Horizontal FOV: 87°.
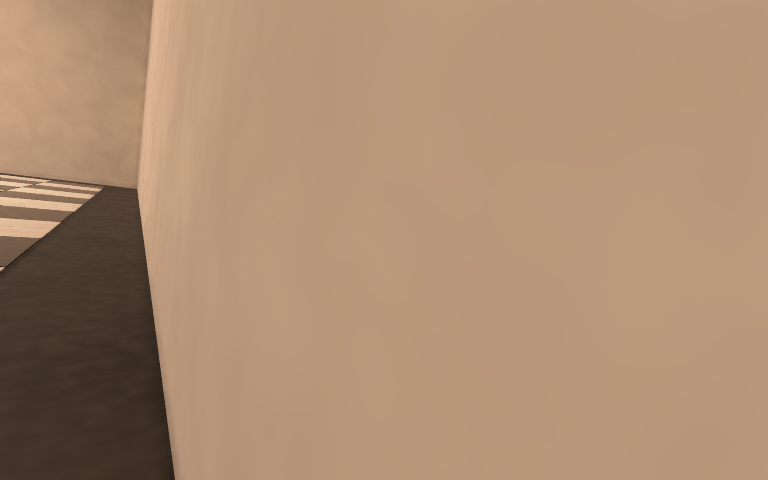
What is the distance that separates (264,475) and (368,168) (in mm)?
188

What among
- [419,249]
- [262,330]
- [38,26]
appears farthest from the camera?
[38,26]

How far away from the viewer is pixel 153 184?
5.508ft

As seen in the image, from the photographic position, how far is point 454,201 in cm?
11.1

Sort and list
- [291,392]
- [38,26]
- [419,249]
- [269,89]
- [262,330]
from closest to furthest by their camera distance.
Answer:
1. [419,249]
2. [291,392]
3. [262,330]
4. [269,89]
5. [38,26]

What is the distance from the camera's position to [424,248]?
121mm

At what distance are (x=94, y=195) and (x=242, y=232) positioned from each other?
505.9cm

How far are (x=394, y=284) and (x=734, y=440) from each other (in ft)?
0.293

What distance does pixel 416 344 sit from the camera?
121 millimetres

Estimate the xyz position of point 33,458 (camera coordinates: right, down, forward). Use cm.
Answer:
(-46.1, 28.8, 53.4)

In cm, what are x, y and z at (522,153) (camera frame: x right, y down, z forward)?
(3.2, -2.0, 9.3)

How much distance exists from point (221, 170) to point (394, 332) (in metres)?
0.338

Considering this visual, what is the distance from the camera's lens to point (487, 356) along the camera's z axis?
9.7 cm

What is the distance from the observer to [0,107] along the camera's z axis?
18.384ft

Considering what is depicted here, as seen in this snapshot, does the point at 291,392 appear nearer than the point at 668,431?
No

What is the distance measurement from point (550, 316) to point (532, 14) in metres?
0.068

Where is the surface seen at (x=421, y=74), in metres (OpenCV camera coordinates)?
(0.012, -0.052, 0.128)

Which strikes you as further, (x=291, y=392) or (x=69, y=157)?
(x=69, y=157)

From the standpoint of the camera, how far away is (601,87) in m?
0.078

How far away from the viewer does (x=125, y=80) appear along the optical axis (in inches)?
247.25

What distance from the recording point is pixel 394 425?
5.01 inches

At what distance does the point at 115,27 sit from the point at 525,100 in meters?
7.932

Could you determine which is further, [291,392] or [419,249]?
[291,392]
